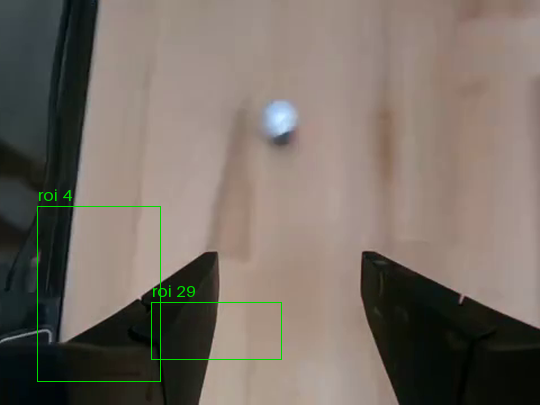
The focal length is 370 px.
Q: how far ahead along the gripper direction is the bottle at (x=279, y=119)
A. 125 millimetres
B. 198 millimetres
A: A.
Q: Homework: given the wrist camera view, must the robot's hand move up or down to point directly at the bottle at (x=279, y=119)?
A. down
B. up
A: B.
